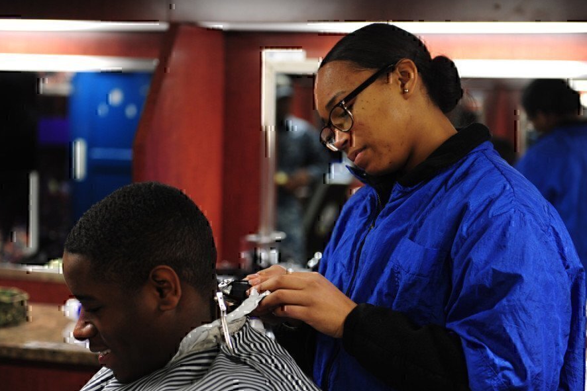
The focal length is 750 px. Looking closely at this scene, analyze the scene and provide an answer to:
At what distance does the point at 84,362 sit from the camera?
2.74m

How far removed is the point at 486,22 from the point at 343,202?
130 cm

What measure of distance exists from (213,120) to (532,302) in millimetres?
2612

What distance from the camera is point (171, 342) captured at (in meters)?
1.44

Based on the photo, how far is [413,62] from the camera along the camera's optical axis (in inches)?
63.8

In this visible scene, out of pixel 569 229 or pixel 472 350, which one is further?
pixel 569 229

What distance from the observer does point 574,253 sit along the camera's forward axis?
1.49m

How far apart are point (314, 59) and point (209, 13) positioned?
0.60 metres

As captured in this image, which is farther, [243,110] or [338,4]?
[243,110]

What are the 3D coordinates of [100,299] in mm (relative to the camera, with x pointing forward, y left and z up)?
(1388, 360, -194)

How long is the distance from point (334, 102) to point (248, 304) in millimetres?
474

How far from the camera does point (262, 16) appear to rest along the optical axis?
3.28 metres

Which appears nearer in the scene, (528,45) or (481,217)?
(481,217)

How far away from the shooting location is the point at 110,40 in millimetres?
3870

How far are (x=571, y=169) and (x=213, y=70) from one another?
176 cm

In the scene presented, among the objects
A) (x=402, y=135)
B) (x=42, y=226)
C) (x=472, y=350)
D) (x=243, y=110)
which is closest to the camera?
(x=472, y=350)

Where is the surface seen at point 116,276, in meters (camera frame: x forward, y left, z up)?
(1.37, 0.33, -0.15)

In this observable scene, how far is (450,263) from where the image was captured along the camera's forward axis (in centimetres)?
146

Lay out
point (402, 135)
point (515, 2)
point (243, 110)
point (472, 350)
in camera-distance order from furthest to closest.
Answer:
1. point (243, 110)
2. point (515, 2)
3. point (402, 135)
4. point (472, 350)

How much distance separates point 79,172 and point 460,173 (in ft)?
13.3

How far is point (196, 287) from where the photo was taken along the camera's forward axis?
4.79ft

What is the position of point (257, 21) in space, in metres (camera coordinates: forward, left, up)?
(3.30, 0.16, 0.77)

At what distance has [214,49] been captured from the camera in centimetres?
370
